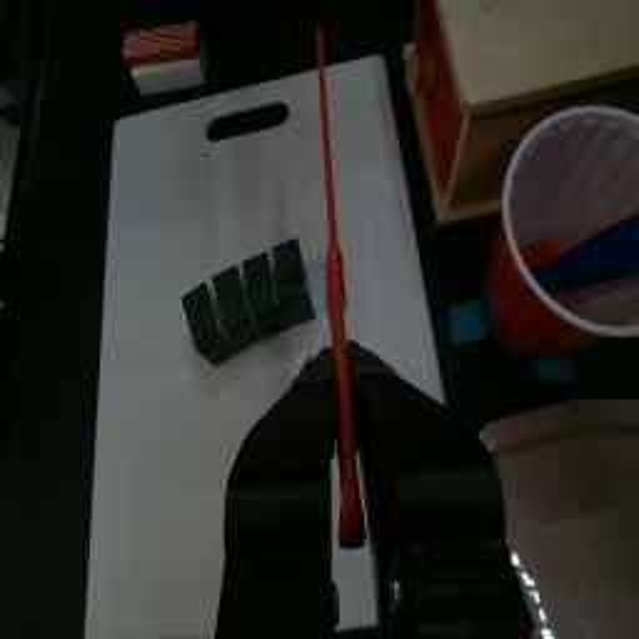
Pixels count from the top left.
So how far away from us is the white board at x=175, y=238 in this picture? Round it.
about 35 cm
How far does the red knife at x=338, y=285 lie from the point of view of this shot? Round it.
about 13 cm
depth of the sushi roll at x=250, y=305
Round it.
about 28 cm
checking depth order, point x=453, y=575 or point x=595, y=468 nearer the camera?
point x=453, y=575
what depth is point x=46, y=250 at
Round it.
about 37 cm
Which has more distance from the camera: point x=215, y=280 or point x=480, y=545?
point x=215, y=280
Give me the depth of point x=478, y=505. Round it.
about 7 cm
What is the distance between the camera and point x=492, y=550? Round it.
about 7 cm
